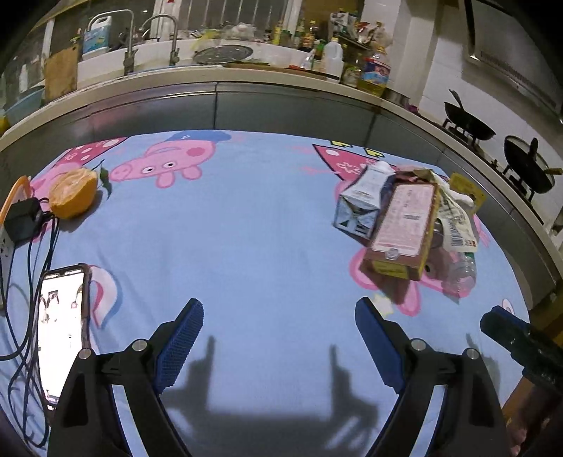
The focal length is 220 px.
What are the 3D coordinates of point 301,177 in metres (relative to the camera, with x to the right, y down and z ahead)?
(0.035, -0.094, 0.305)

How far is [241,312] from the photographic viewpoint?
0.164 metres

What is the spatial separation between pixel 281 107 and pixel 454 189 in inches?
23.49

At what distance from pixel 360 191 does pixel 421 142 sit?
2.611 ft

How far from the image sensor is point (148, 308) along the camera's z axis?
0.484 ft

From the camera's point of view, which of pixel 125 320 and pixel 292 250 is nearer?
pixel 125 320

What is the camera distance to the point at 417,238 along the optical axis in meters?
0.173

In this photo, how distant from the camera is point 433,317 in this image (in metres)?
0.183

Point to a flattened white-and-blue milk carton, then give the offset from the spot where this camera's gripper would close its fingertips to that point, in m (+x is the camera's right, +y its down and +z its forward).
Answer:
[362, 204], offset (0.087, -0.073, 0.077)

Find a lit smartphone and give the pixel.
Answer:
(61, 334)

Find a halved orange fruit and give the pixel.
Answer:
(72, 192)

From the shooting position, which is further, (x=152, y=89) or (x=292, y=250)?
(x=152, y=89)

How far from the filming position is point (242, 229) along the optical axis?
221mm

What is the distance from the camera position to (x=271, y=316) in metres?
0.167

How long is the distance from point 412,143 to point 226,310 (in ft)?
3.201

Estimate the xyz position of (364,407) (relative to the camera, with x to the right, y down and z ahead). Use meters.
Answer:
(0.068, 0.132, 0.123)

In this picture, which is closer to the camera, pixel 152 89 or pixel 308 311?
pixel 308 311

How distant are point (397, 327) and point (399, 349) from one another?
1.5cm

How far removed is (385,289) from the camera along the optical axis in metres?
0.200

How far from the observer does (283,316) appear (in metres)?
0.168
